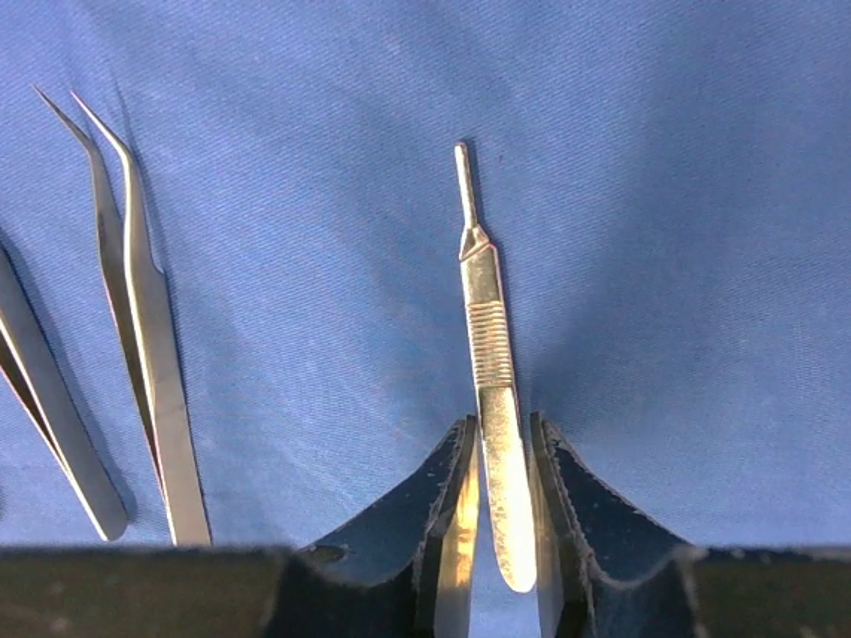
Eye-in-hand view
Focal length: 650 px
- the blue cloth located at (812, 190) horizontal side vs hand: Right
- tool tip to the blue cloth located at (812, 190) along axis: 0.9 in
